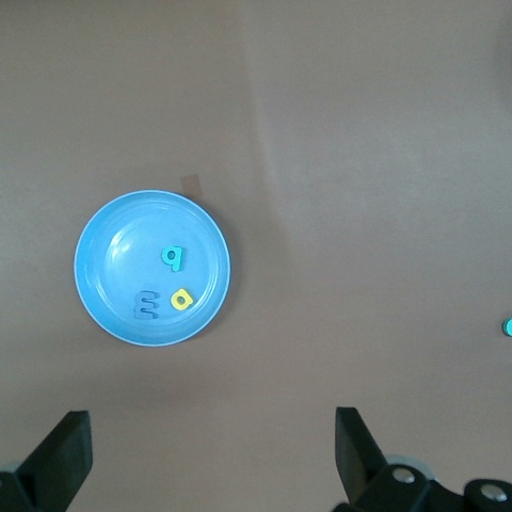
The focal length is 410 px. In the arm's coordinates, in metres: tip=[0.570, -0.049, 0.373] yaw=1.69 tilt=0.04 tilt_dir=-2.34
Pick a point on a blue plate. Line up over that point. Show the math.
Blue plate: pixel (150, 258)
Spot straight below the gripper: (241, 291)
Gap right in the image ≈ -0.117 m
Gap up in the image ≈ 0.046 m
Image right, in the arm's axes = (cos(yaw), sin(yaw)) = (cos(1.69), sin(1.69)) = (-0.119, 0.993)
Image up, in the arm's axes = (-sin(yaw), cos(yaw)) = (-0.993, -0.119)
Move = gap right · image right + gap up · image up = -0.117 · (-0.119, 0.993) + 0.046 · (-0.993, -0.119) = (-0.032, -0.122) m
New position = tip + move = (0.570, -0.049) + (-0.032, -0.122) = (0.538, -0.171) m
Length of the move = √((-0.032)² + (-0.122)²) = 0.126 m
Lined up before moving (within 0.02 m)? 0.126 ≥ 0.02, so no
